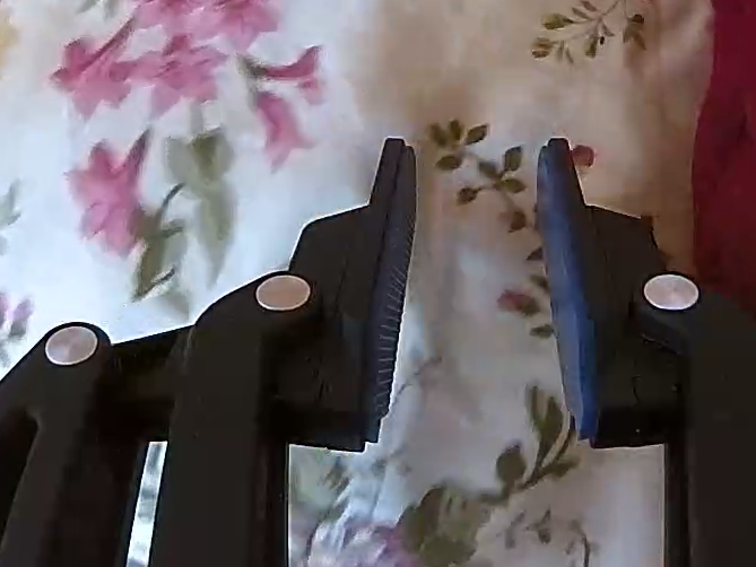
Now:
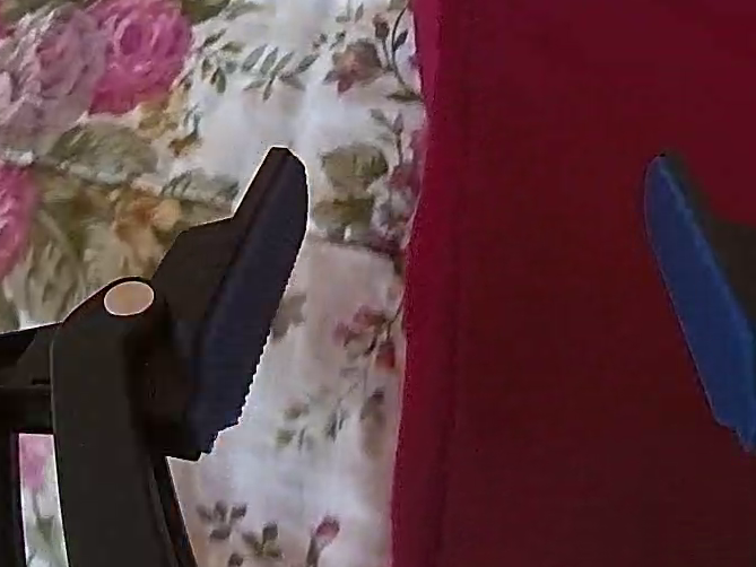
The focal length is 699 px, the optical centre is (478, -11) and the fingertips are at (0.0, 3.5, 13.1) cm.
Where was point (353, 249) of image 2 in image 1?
out of view
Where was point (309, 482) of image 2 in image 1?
[565, 100]
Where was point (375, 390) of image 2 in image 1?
[635, 14]
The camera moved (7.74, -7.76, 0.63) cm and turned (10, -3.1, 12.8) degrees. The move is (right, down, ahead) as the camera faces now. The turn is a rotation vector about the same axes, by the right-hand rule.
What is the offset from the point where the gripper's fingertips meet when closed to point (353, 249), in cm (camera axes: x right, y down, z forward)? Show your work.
Same point in image 1: out of view, so can't triangulate
Depth by eye ≈ 18.9 cm
Right of the camera ≈ -3.6 cm
Down from the camera ≈ 7.5 cm
From the fingertips = (right, down, depth) - fingertips = (-3.6, 7.5, 18.9) - (0.0, 3.5, 13.1) = (-3.6, 4.0, 5.8) cm
Between the fingers? no
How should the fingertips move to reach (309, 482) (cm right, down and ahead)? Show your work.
Same point in image 1: (565, 100)
Lens distortion: too large to triangulate
Depth by eye ≈ 13.7 cm
Right of the camera ≈ -4.2 cm
Down from the camera ≈ 12.2 cm
From the fingertips = (right, down, depth) - fingertips = (-4.2, 12.2, 13.7) - (0.0, 3.5, 13.1) = (-4.2, 8.7, 0.6) cm
Between the fingers? no
